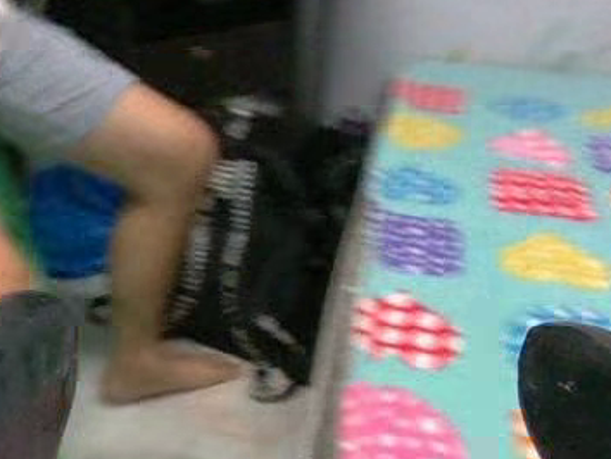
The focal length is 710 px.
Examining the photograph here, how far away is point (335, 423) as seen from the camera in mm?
567

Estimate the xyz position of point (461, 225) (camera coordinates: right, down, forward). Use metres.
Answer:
(0.194, -0.003, 0.894)

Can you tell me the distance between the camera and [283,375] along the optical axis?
1211 mm

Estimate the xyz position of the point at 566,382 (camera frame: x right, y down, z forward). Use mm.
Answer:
(34, 20, 92)

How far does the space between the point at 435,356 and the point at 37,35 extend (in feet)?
2.049

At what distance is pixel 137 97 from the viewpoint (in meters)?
0.938

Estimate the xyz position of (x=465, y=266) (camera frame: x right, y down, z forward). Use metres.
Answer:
(0.180, 0.044, 0.807)

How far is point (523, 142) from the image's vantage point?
1.137 meters

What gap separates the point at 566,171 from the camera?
105.4cm

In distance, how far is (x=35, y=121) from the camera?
2.896 feet

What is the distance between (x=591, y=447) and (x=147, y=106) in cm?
91.4

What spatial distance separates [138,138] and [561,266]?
0.552 meters

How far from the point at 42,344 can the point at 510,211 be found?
0.903 m

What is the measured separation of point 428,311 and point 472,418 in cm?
15.4

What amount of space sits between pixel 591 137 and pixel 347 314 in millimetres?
655

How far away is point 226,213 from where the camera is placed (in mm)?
1221

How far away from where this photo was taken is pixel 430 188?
0.975 meters

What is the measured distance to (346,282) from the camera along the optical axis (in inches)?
31.83
